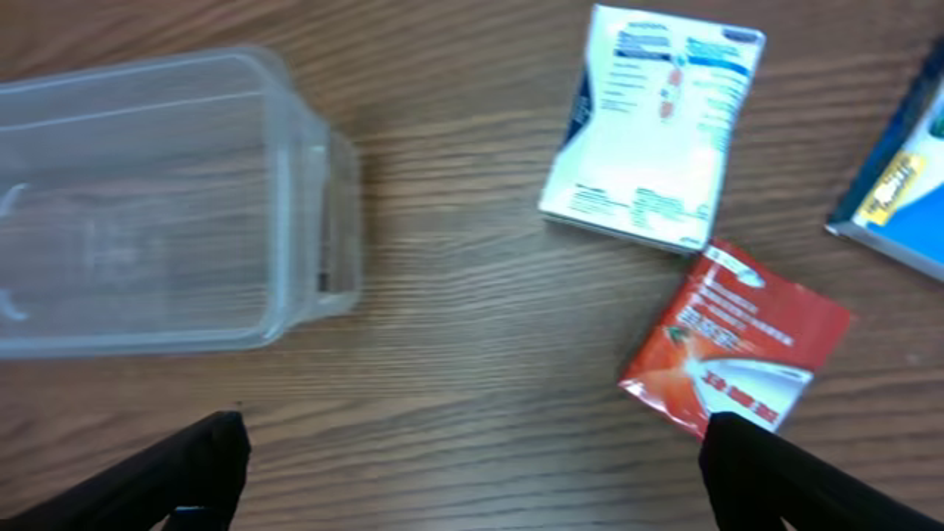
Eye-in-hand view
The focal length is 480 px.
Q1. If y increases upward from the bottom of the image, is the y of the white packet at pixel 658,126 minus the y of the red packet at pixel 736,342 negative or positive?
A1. positive

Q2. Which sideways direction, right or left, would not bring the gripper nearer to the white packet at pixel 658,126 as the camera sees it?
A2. left

